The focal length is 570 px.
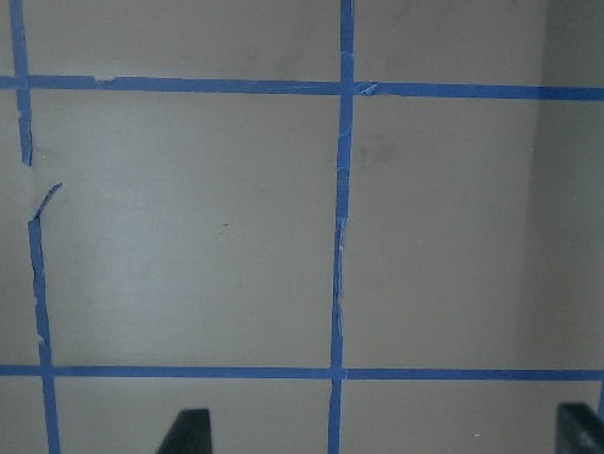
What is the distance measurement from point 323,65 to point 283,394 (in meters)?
0.28

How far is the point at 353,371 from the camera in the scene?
493mm

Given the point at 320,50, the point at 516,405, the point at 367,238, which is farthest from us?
the point at 516,405

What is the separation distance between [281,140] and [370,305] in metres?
0.16

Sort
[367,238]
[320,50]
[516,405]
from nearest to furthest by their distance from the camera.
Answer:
[320,50] → [367,238] → [516,405]

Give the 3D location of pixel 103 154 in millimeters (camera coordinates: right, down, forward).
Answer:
(-155, -57, 453)

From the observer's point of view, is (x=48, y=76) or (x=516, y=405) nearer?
(x=48, y=76)

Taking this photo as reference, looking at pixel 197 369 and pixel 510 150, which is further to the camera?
pixel 197 369

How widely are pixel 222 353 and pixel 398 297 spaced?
0.16 metres

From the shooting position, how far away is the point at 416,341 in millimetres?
484

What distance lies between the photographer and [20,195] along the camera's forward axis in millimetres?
464

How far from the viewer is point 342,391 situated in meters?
0.50

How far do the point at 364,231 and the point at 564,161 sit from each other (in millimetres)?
170

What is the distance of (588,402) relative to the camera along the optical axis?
494 millimetres

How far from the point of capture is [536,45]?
1.383 ft

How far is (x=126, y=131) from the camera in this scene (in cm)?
44.8

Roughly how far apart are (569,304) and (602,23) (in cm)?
22.8

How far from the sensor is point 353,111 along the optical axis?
0.44 m

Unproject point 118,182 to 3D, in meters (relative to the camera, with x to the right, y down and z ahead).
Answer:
(-0.144, -0.035, 0.458)

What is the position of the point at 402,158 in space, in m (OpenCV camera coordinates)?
(0.080, -0.055, 0.446)

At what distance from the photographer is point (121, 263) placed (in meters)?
0.47

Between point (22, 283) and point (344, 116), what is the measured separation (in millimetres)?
297
